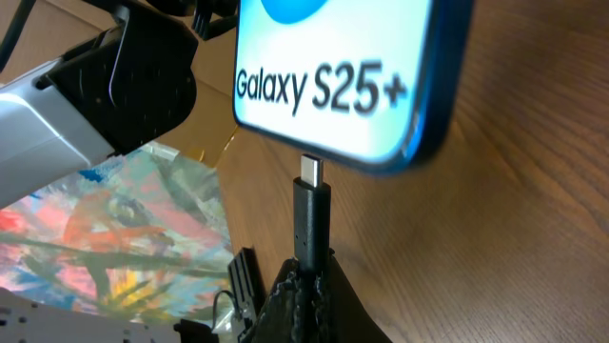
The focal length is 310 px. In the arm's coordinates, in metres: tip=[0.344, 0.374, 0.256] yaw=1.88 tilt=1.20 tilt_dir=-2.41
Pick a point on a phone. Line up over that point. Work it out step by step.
Phone: at (347, 63)
Spot straight below the gripper: (537, 340)
Gap right in the picture ≈ 0.051 m (measured parallel to the ground, though from here the point appears left of the landing spot)
Gap up in the picture ≈ 0.022 m
Picture right, in the arm's axes = (cos(yaw), sin(yaw)) = (cos(1.88), sin(1.88)) = (-0.304, 0.953)
Picture up, in the arm's axes = (-sin(yaw), cos(yaw)) = (-0.953, -0.304)
Move = gap right * picture right + gap up * picture up = 0.051 * (-0.304, 0.953) + 0.022 * (-0.953, -0.304) = (-0.036, 0.042) m
Goal = tip + move = (0.344, 0.374) + (-0.036, 0.042) = (0.308, 0.416) m
Distance to move = sqrt((-0.036)^2 + 0.042^2) = 0.055 m
Lined up before the move (within 0.02 m)? 0.055 >= 0.02, so no
